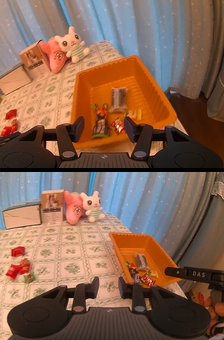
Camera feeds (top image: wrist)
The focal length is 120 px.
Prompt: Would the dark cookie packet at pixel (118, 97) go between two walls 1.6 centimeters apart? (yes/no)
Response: no

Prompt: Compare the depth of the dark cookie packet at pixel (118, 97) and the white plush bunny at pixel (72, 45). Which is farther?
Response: the white plush bunny

